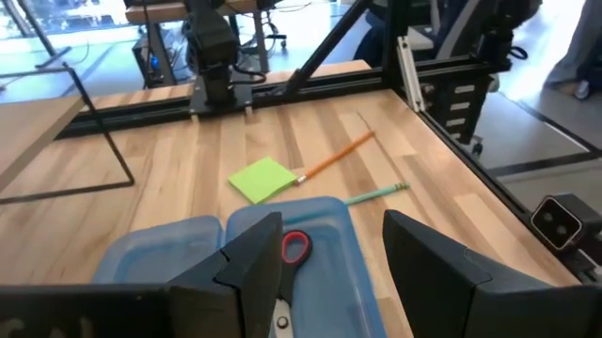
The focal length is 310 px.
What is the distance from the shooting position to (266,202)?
16.44 inches

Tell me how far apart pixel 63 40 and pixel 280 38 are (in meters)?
2.38

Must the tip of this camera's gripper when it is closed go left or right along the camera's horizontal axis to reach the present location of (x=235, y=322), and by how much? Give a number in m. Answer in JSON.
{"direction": "left", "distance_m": 0.023}

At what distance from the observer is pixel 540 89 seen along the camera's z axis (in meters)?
2.41

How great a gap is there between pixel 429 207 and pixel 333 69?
457 mm

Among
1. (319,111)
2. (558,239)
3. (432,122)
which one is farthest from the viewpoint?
(319,111)

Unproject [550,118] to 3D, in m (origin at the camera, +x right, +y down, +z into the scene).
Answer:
(1.706, -0.369, 2.081)

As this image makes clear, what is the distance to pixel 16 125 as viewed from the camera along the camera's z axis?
1.055ft

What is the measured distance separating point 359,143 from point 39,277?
46.1cm

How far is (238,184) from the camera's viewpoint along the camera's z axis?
443 mm

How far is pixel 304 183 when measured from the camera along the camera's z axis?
17.36 inches

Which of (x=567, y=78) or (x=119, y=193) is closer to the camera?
(x=119, y=193)

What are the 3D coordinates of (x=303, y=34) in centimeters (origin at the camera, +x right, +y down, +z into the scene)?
(-0.5, -148.1, 326.0)

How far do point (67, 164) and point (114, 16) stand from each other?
352.2 cm

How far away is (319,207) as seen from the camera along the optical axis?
37.6cm

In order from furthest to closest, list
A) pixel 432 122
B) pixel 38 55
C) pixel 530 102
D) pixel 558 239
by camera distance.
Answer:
pixel 38 55 > pixel 530 102 > pixel 432 122 > pixel 558 239

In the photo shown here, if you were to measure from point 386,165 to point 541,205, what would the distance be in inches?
7.62

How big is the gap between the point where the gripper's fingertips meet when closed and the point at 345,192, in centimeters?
31.4

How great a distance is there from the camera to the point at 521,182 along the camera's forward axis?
1.63 metres

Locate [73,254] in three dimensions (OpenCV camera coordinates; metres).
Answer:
(-0.280, 0.101, 0.367)

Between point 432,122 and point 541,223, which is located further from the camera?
point 432,122

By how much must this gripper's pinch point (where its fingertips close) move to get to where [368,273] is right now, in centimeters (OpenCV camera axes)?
(5.4, 8.3, 19.4)

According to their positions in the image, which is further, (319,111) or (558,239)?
(319,111)

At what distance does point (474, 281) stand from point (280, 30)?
3.46 m

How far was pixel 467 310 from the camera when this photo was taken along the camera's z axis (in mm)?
60

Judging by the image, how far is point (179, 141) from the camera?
550 millimetres

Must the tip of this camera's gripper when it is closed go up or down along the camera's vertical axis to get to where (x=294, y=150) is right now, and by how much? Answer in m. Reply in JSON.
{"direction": "up", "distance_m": 0.054}
